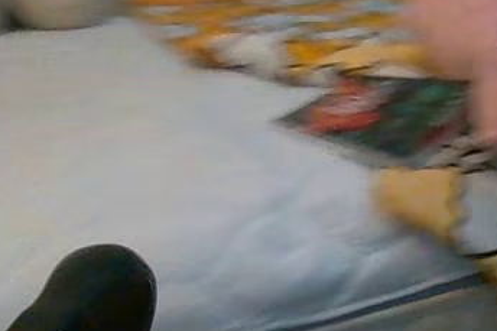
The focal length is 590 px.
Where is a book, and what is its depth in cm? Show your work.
Pixel: (385, 120)
Edges: (278, 122), (465, 122)
Apparent span = 465 - 278 = 187 px
Physical span ≈ 18.9 cm
Distance from the camera = focal length · physical span / apparent span = 590 · 18.9 / 187 = 59.6 cm
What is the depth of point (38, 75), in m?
0.80
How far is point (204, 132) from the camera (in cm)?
60.9
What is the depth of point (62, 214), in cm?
48.3
